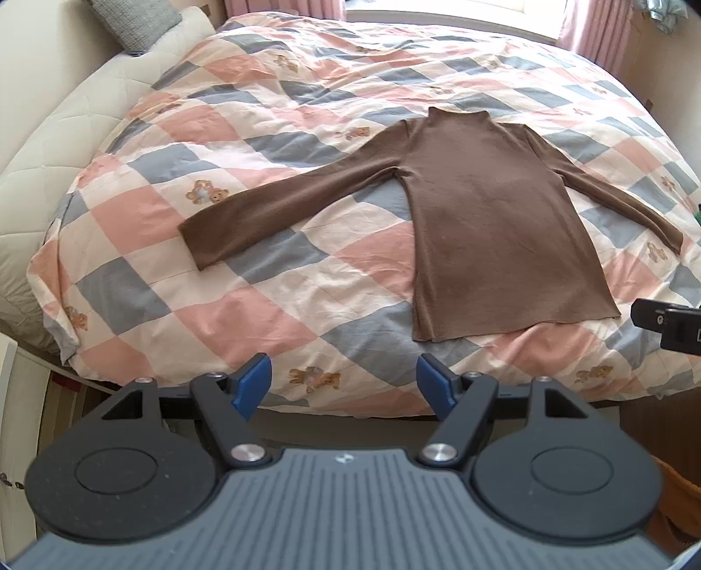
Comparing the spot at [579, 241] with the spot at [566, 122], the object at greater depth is the spot at [566, 122].
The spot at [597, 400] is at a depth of 18.0 in.
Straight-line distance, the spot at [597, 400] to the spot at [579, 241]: 12.1 in.
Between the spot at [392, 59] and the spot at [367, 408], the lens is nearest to the spot at [367, 408].
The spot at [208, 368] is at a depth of 18.1 in.
